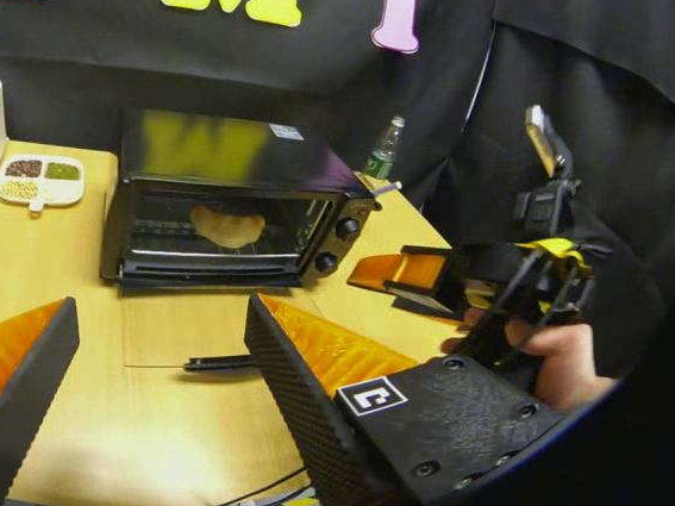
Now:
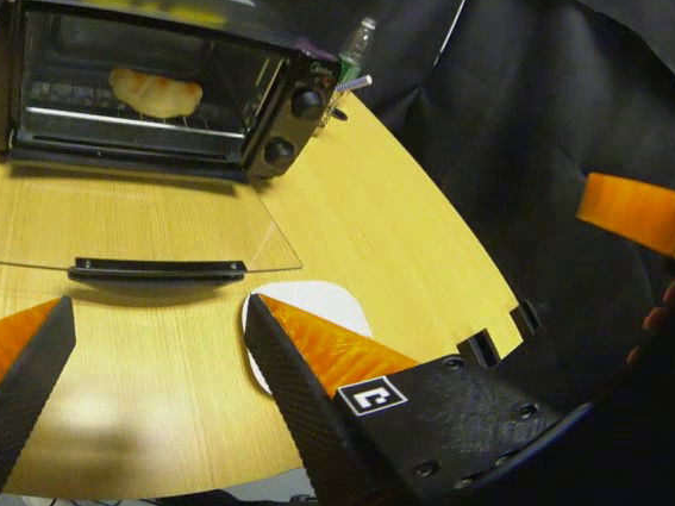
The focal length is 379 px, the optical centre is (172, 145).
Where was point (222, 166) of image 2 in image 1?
[281, 276]
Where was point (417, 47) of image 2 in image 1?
[443, 124]
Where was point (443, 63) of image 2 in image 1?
[468, 131]
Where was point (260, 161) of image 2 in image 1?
[311, 270]
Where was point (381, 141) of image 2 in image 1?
[412, 225]
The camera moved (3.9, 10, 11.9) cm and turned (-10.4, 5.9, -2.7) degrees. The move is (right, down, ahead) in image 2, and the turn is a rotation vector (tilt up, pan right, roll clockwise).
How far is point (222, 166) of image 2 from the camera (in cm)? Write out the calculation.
Match in image 1: (281, 276)
Lens distortion: too large to triangulate
Depth ≈ 42.4 cm
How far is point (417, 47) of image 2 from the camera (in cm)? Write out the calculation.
Match in image 1: (443, 124)
Lens distortion: too large to triangulate
Depth ≈ 93.0 cm
